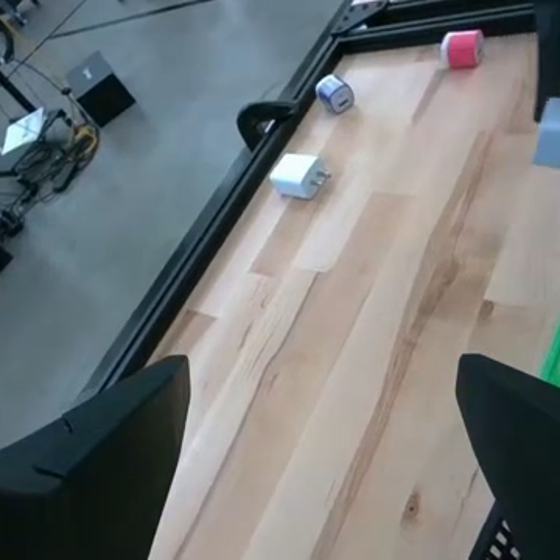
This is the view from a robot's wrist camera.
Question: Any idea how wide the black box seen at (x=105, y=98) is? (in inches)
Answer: About 11in across.

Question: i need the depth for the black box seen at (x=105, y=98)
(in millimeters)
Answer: That's 3083mm.

